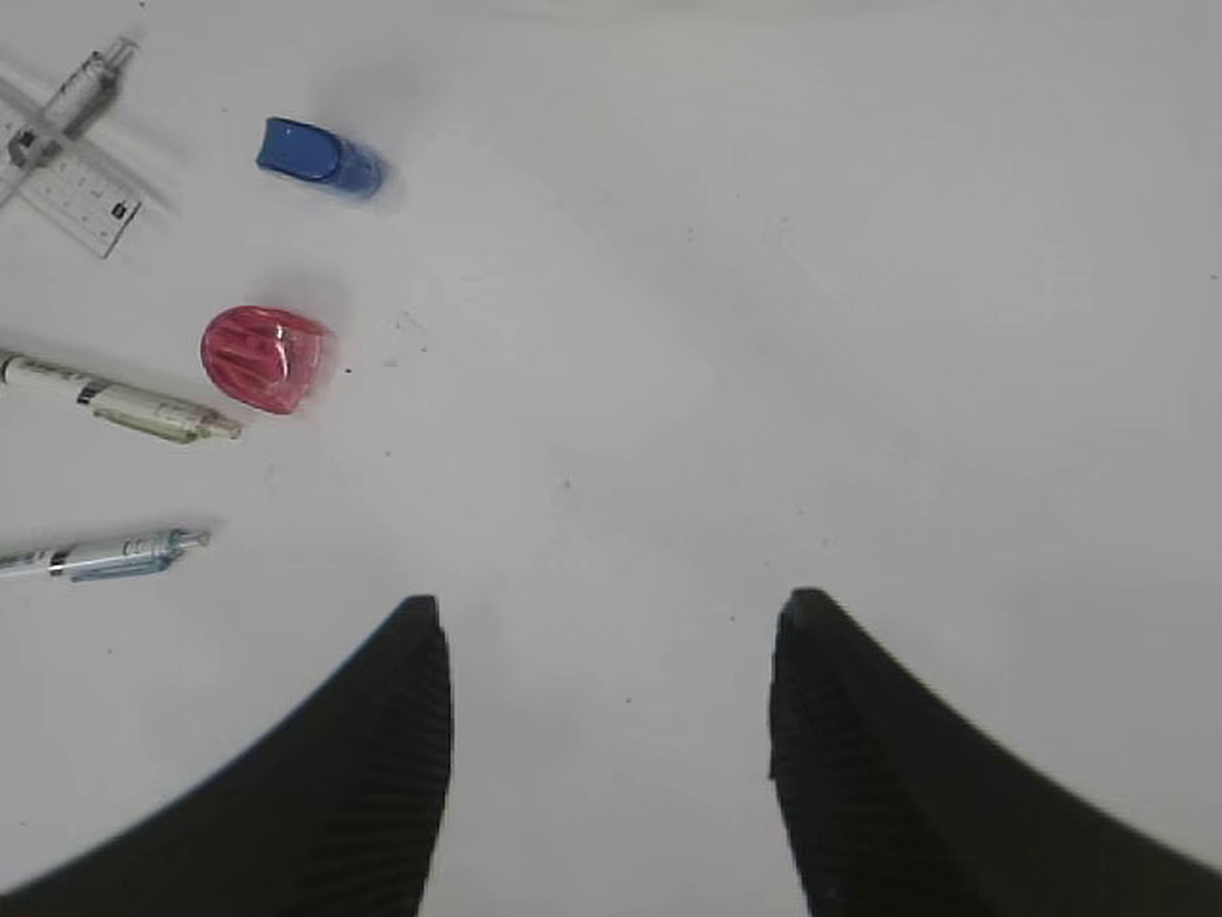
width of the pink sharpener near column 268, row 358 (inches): 1.7
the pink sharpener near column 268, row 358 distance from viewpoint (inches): 13.8
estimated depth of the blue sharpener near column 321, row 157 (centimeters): 32.3
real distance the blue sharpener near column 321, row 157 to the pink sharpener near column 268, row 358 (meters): 0.078
